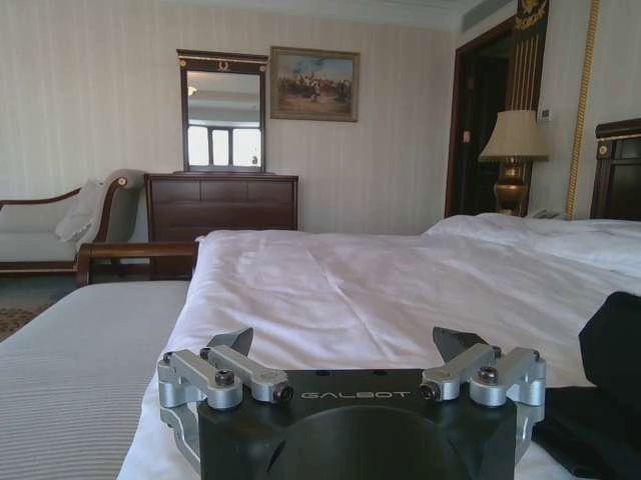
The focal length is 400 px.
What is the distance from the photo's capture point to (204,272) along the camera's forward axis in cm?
107.5

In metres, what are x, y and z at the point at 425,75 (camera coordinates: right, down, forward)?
(0.966, -1.612, 3.727)

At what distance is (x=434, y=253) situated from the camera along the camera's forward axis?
49.74 inches

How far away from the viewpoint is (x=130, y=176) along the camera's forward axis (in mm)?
2712

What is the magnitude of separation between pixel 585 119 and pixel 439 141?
1599 mm

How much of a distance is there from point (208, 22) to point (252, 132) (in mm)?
955

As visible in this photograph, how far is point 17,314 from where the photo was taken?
2.363 metres

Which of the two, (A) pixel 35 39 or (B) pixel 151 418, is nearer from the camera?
(B) pixel 151 418

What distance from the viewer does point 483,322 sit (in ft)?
2.272

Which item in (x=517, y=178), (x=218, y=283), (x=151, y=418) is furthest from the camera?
(x=517, y=178)

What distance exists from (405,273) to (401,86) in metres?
3.153

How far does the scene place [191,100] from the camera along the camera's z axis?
329.7 centimetres

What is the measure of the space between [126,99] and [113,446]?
3305mm

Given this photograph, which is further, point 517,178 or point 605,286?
point 517,178

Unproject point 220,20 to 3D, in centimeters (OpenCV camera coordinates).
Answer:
(-85.8, -188.8, 328.4)

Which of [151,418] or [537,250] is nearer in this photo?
[151,418]

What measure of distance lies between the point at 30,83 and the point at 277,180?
2092 millimetres

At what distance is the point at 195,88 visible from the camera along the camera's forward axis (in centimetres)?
328.4

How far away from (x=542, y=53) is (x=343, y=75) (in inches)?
62.98

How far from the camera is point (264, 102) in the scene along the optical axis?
11.239ft

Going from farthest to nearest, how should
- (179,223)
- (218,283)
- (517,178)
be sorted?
(179,223), (517,178), (218,283)

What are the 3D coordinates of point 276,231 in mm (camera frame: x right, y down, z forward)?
(-185, -55, 1589)

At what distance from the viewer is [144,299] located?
1.311m
